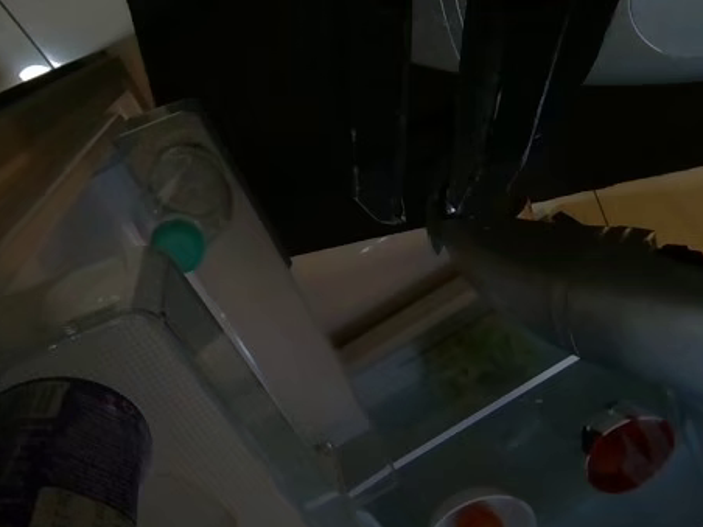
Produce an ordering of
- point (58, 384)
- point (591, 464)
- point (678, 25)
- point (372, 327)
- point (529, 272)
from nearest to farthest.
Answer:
point (58, 384), point (678, 25), point (529, 272), point (591, 464), point (372, 327)

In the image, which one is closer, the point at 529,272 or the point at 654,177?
the point at 529,272

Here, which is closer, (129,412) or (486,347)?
(129,412)

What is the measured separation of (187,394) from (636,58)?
26.9cm

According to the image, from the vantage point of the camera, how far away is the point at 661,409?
0.718m

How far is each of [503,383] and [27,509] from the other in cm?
66.0

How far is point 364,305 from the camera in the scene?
0.938 metres

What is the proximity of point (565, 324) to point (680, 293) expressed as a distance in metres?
0.090

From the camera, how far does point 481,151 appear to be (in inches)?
3.21

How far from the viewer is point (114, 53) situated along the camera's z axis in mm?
782

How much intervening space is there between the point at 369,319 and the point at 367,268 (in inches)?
3.38

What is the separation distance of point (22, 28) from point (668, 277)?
30.16 inches

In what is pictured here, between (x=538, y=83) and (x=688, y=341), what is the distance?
0.370m

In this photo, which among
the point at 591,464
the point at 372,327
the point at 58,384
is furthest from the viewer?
the point at 372,327

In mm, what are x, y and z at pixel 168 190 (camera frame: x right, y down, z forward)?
(-147, -58, 502)

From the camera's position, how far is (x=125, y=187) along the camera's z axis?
48.8cm

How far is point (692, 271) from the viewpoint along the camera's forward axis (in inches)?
15.65

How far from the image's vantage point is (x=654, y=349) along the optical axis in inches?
15.68

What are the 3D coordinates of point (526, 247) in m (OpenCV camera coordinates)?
(0.145, -0.012, 0.506)

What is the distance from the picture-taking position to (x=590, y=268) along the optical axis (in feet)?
1.466

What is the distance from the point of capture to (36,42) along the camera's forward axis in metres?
0.767

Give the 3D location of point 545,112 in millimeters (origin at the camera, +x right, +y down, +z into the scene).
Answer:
(23, -18, 73)
